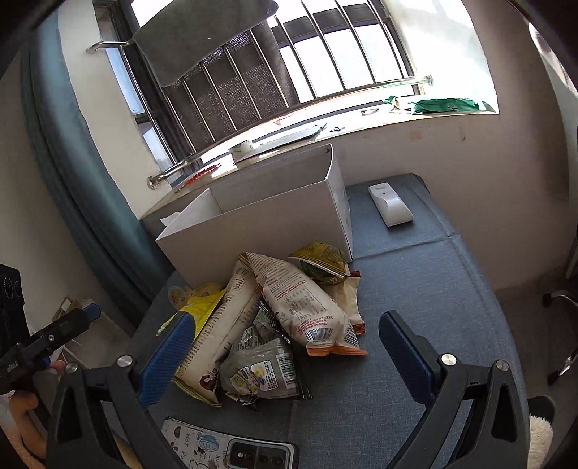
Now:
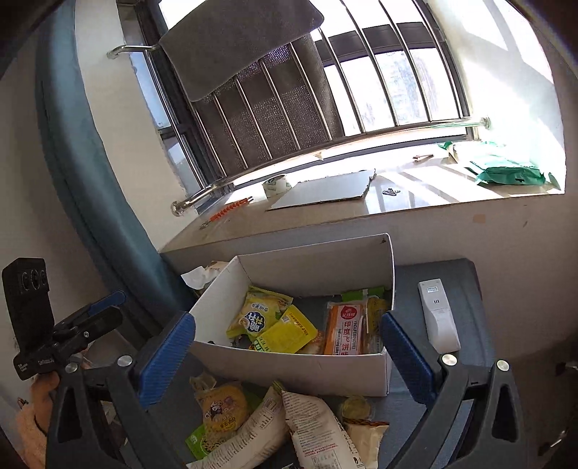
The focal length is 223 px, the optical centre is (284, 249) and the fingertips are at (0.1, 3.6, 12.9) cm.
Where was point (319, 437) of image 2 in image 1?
[289, 279]
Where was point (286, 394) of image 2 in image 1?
[251, 255]
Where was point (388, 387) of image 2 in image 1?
[351, 250]
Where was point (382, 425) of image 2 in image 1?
[353, 277]
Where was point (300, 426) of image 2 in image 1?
[268, 275]
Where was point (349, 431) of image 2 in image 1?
[321, 285]
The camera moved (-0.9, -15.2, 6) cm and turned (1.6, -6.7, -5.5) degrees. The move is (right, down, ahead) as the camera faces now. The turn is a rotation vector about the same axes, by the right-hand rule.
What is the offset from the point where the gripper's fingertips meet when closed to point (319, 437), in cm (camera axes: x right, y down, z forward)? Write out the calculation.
Same point in image 1: (289, 279)
Lens distortion: too large to triangulate
Estimated depth ≈ 16.3 cm
Right of the camera ≈ 3.6 cm
Down from the camera ≈ 19.0 cm
Offset = (right, down, depth) - fingertips = (3.6, 19.0, 16.3) - (0.1, 3.6, 12.9) = (3.5, 15.4, 3.4) cm
Between the fingers? no
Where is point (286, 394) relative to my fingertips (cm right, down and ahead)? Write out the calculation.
Same point in image 1: (251, 255)
Lens distortion: too large to triangulate
Estimated depth ≈ 20.7 cm
Right of the camera ≈ 0.2 cm
Down from the camera ≈ 15.9 cm
Offset = (right, down, depth) - fingertips = (0.2, 15.9, 20.7) - (0.1, 3.6, 12.9) = (0.1, 12.3, 7.8) cm
Between the fingers? no
